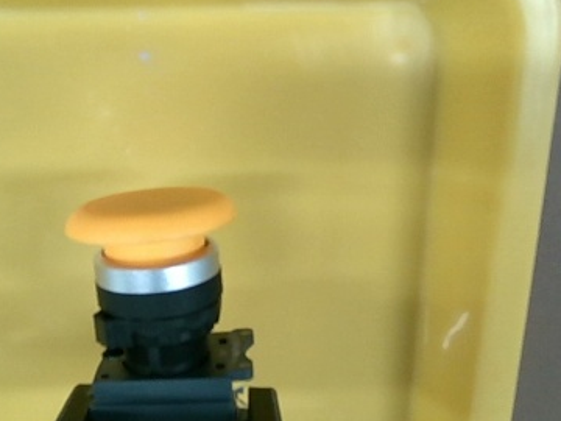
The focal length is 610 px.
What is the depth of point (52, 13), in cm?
18.6
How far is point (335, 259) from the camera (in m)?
0.22
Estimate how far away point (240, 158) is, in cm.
20.6
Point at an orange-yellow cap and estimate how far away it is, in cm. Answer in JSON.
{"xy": [145, 226], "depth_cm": 13.6}
